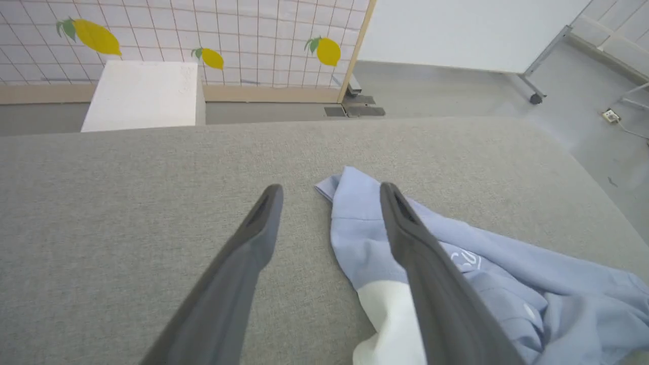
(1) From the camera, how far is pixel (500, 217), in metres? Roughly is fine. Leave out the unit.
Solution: 0.31
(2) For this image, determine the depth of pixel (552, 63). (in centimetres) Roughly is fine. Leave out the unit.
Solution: 177
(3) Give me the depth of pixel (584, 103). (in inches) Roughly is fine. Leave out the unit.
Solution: 59
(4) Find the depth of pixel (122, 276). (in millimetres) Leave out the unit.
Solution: 178
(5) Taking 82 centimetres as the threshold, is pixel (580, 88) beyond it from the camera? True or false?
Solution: true
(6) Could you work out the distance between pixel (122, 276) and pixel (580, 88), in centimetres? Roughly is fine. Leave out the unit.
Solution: 249
